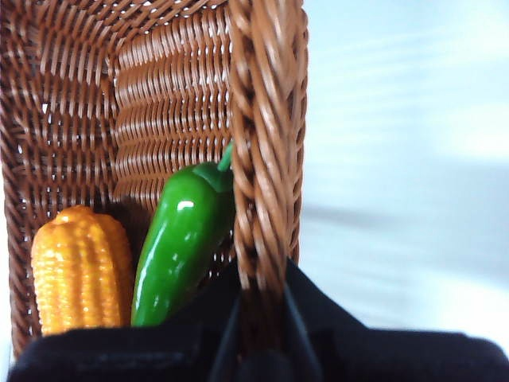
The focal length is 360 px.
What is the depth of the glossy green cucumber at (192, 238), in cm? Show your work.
True size ≈ 2.9 cm
Opposite edges: (151, 223), (219, 248)
Size in the image = sqrt((219 - 151)^2 + (248 - 223)^2) = 72 px
Distance from the camera = focal length * true size / size in the image = 360 * 2.9 / 72 = 14.5 cm
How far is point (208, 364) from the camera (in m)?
0.074
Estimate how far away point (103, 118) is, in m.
0.237
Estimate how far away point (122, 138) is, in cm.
23.1
